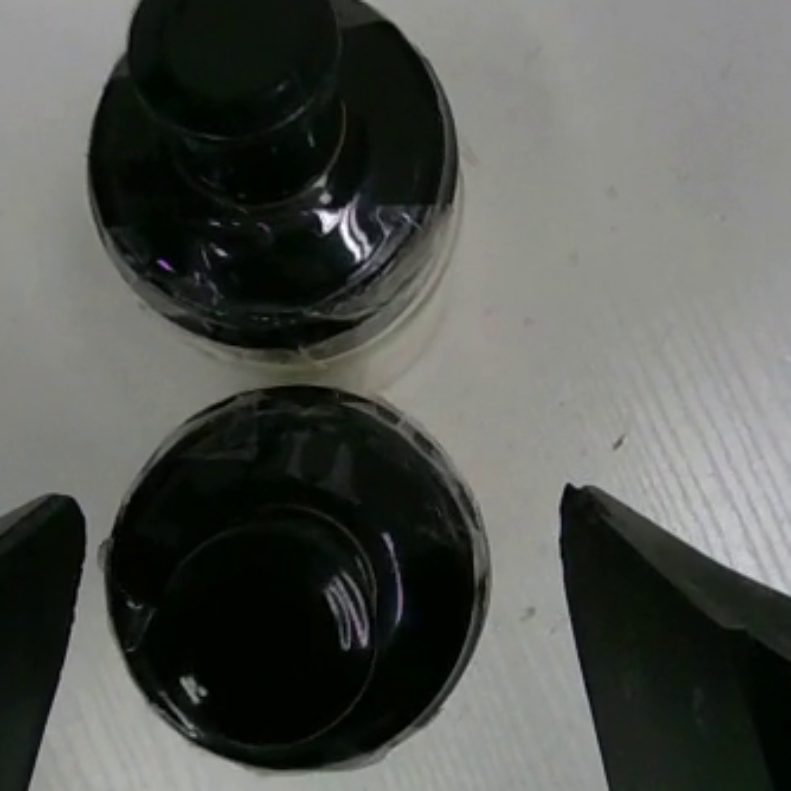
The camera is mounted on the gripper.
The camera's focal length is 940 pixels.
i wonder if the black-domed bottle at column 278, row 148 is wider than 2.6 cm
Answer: Yes
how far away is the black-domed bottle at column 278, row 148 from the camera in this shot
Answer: 11.0 cm
